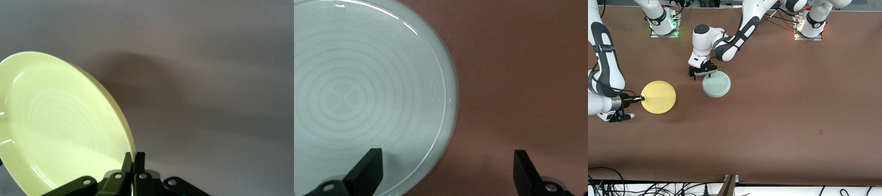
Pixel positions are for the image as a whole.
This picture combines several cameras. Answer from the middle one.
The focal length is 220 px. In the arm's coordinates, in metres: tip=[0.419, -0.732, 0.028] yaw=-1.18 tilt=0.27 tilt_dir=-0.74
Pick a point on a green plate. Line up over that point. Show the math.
Green plate: pixel (352, 96)
Going straight down, the gripper lands at: (443, 145)
Error right in the image ≈ -0.071 m
Error up in the image ≈ 0.043 m
Image right, in the arm's axes = (cos(yaw), sin(yaw)) = (cos(-1.18), sin(-1.18)) = (0.381, -0.925)
Image up, in the arm's axes = (-sin(yaw), cos(yaw)) = (0.925, 0.381)
Move = error right × image right + error up × image up = -0.071 × (0.381, -0.925) + 0.043 × (0.925, 0.381) = (0.013, 0.082) m
Target = tip + move = (0.419, -0.732) + (0.013, 0.082) = (0.432, -0.650) m
Distance to move = √(0.013² + 0.082²) = 0.083 m
Already lined up (within 0.02 m)? 0.083 ≥ 0.02, so no
